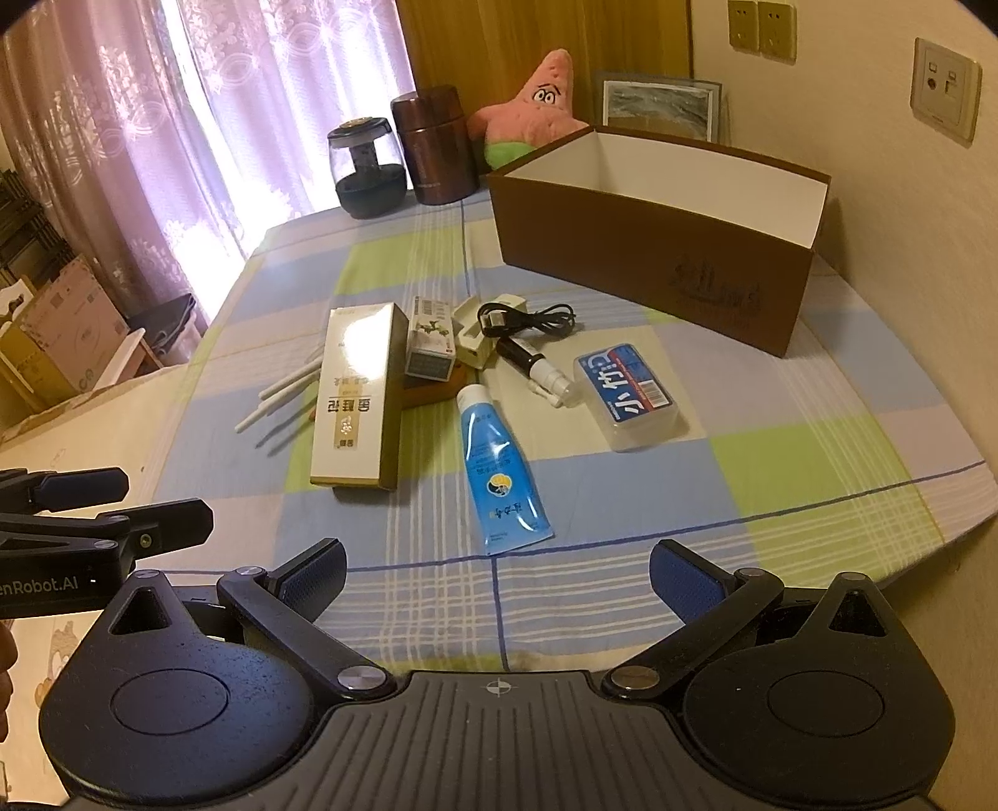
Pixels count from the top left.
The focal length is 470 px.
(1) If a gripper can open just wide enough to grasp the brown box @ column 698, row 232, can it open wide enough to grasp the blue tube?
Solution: yes
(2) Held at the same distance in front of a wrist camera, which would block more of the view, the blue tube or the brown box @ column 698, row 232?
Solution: the brown box
